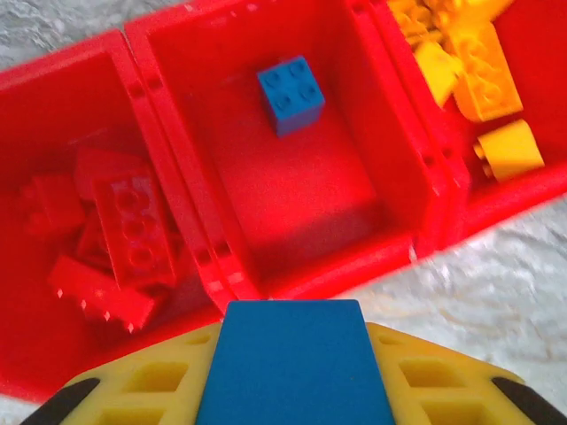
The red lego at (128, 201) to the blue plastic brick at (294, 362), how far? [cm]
16.2 centimetres.
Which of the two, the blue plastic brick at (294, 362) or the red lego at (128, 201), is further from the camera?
The red lego.
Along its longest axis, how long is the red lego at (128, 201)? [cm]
6.5 centimetres.
